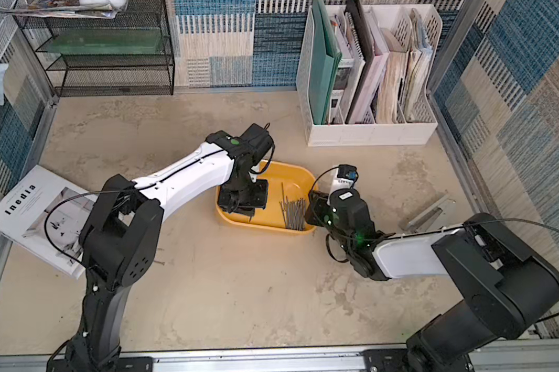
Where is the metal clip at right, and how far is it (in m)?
(442, 211), 0.941 m
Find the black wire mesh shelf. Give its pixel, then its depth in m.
(96, 36), 1.096 m
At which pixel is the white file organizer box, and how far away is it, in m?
(366, 74), 0.902 m
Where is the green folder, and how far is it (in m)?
(326, 53), 0.868 m
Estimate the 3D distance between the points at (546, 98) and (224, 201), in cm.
69.7
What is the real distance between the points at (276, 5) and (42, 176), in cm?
74.2
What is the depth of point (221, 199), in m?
0.837
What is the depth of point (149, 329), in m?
0.808
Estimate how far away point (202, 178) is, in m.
0.613
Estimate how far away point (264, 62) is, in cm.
119.6
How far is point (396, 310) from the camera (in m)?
0.828
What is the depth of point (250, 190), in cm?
80.0
